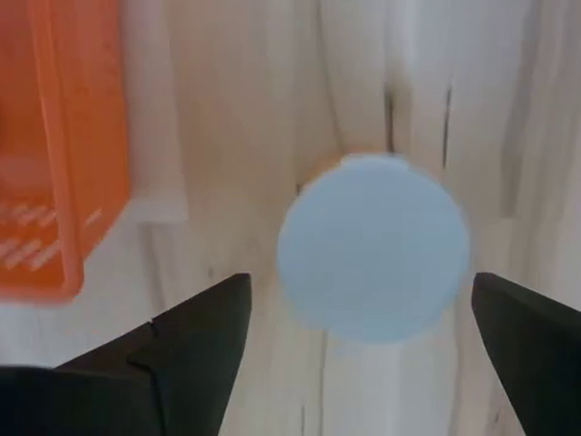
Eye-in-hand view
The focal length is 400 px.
- Up/down to aim the jaws at the orange basket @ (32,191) (camera frame): up
- forward distance from fingertips along the gripper's axis to the orange basket: 4.9 cm
- TCP lateral offset to the orange basket: 12.3 cm to the left
